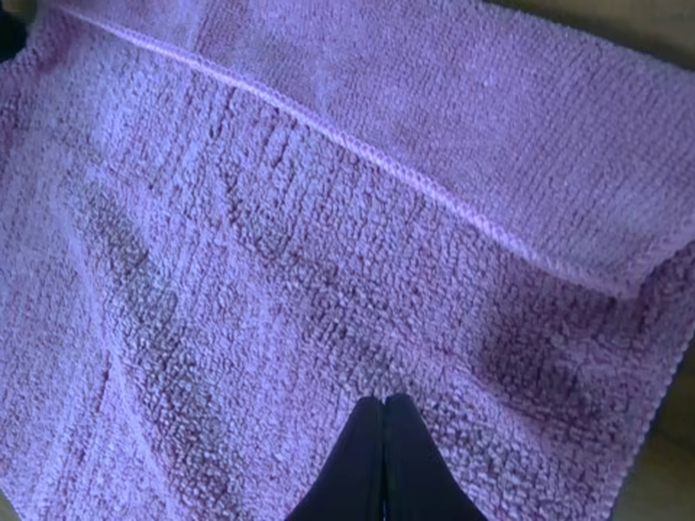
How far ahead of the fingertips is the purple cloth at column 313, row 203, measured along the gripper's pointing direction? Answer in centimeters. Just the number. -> 7.2
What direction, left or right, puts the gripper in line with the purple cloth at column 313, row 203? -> left
